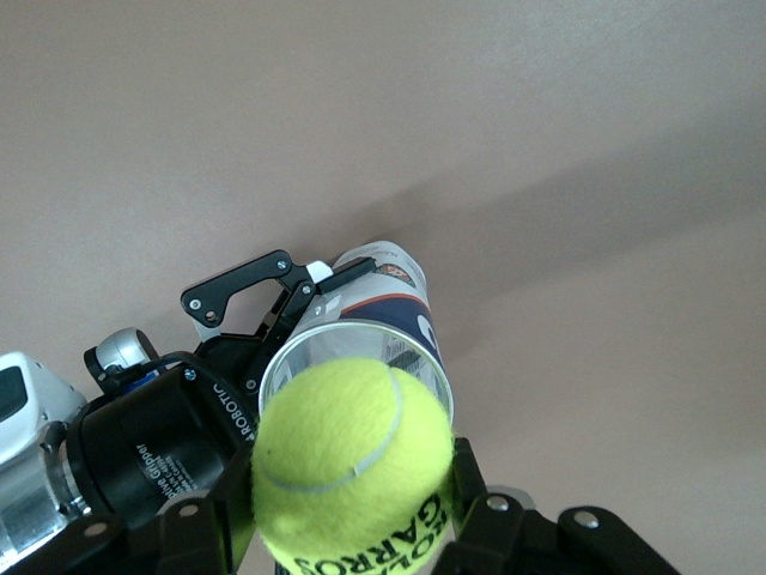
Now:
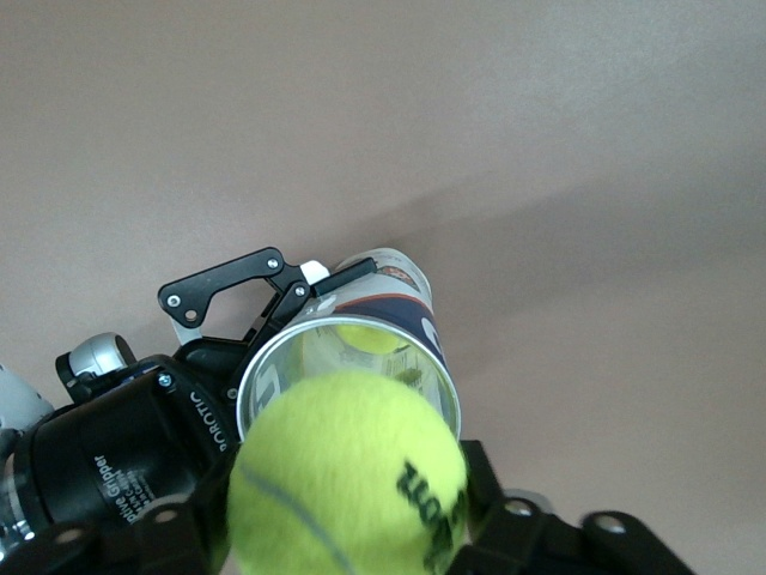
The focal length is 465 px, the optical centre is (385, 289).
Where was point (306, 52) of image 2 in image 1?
[280, 45]
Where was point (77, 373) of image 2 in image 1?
[104, 366]
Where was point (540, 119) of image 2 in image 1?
[508, 93]
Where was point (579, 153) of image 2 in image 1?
[548, 123]
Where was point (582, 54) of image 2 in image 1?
[544, 26]
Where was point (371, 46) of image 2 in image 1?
[341, 34]
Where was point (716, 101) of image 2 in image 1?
[678, 62]
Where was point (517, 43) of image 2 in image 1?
[481, 20]
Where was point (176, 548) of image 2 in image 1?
on the gripper
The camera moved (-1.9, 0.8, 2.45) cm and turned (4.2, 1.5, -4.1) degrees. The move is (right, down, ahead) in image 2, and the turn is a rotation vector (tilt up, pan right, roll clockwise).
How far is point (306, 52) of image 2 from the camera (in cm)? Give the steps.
In image 1: (280, 45)
Lens distortion: small
With the camera's turn undone = (280, 45) rotated by (-4.2, -1.5, 4.1) degrees = (287, 79)
Disparity in y = 79 − 52 = 27 px
Pixels from centre = 79 − 289 = -210 px
Depth = (focal length × move down − pixels from centre × move ahead) ÷ disparity = (465 × 0.8 − (-210) × 2.45) ÷ 27 = (372 − (-514.5)) ÷ 27 = 886.5 ÷ 27 = 32.8 cm
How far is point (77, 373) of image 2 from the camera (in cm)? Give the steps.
In image 1: (104, 366)
Lens distortion: small
With the camera's turn undone = (104, 366) rotated by (-4.2, -1.5, 4.1) degrees = (77, 382)
Disparity in y = 382 − 373 = 9 px, too small to triangulate
Depth ≈ 23.3 cm
